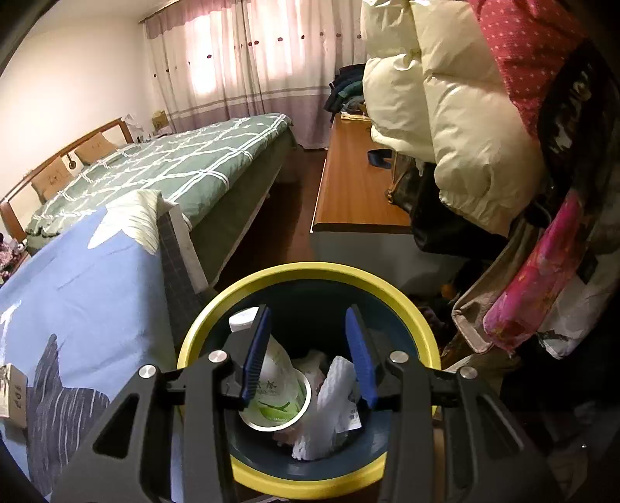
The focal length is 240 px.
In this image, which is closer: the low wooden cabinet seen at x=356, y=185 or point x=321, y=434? Point x=321, y=434.
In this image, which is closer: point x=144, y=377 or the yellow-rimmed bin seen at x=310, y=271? Point x=144, y=377.
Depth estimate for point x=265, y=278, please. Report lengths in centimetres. 26.0 cm.
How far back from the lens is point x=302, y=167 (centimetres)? 246.0 cm.
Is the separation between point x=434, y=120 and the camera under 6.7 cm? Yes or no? No.
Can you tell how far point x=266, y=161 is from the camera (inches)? 54.8 in.
